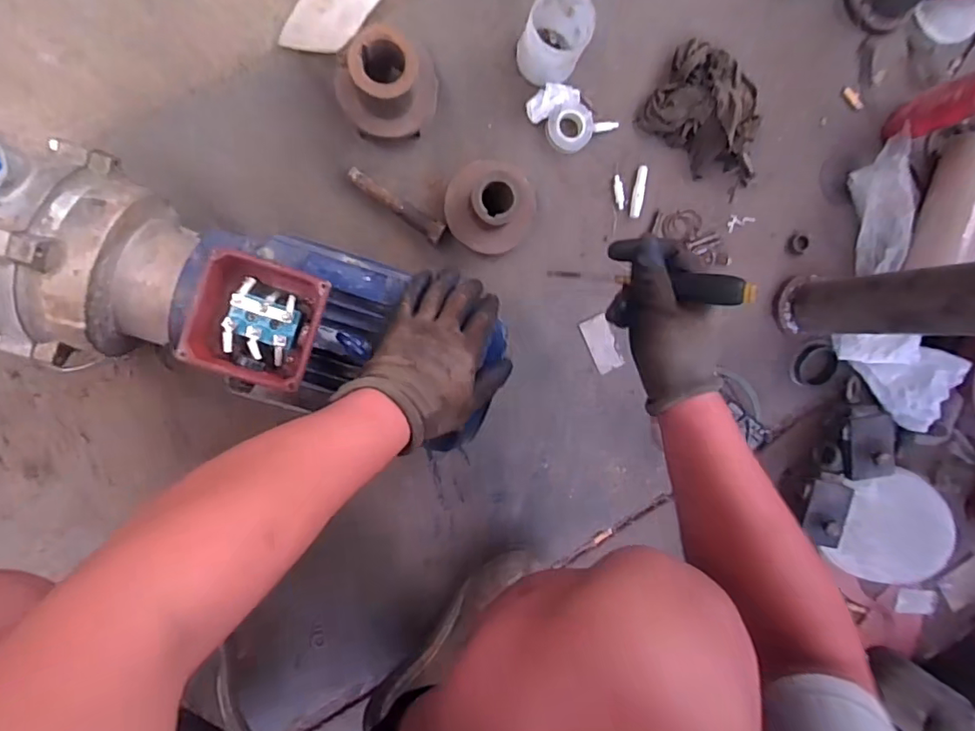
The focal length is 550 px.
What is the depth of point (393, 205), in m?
0.687
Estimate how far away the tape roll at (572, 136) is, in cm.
72.4
